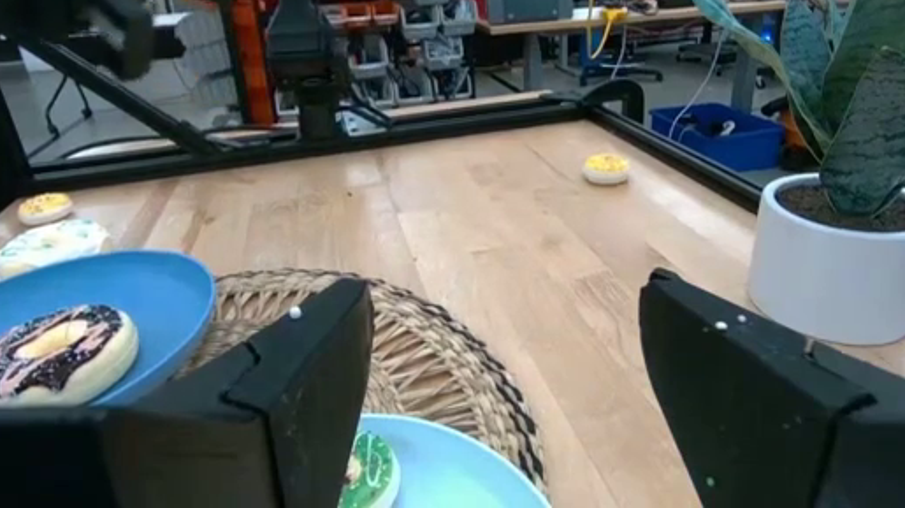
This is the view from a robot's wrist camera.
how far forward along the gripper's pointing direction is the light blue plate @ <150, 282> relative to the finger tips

26.5 centimeters

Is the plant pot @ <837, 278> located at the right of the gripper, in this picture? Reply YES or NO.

YES

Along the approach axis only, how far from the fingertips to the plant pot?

19.4 centimeters

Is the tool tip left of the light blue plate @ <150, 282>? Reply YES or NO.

NO

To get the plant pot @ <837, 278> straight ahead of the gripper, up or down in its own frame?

down

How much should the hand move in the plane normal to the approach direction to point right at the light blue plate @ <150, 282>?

23.0 centimeters left and 14.5 centimeters down

